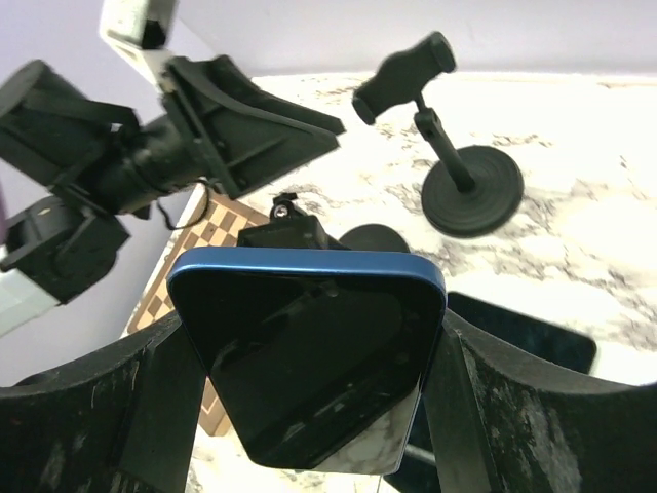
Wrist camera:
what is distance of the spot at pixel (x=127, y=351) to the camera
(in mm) 93 millimeters
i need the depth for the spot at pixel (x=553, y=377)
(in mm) 71 millimeters
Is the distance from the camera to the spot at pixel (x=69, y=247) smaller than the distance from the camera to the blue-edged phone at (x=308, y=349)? no
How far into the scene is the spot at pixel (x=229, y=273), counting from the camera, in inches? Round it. 4 inches
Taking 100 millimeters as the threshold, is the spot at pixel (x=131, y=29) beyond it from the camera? yes
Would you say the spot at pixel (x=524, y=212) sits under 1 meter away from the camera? yes
